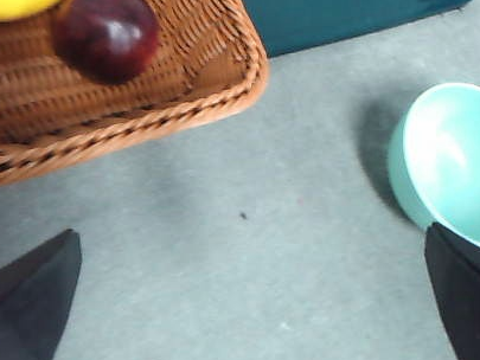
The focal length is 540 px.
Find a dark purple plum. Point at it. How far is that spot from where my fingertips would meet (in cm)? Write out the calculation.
Where the fingertips would meet: pixel (259, 241), depth ≈ 12.3 cm
Dark purple plum: pixel (106, 33), depth ≈ 30.3 cm
Forward = object depth - fingertip depth = 30.3 - 12.3 = 18.0 cm
Right of the fingertips ≈ -8.5 cm
Down from the fingertips ≈ -7.4 cm
Distance = √(forward² + right² + down²) = √(18.0² + (-8.5)² + (-7.4)²) = 21.2 cm
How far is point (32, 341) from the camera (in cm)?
10.1
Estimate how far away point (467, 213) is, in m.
0.415
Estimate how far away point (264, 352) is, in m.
0.330
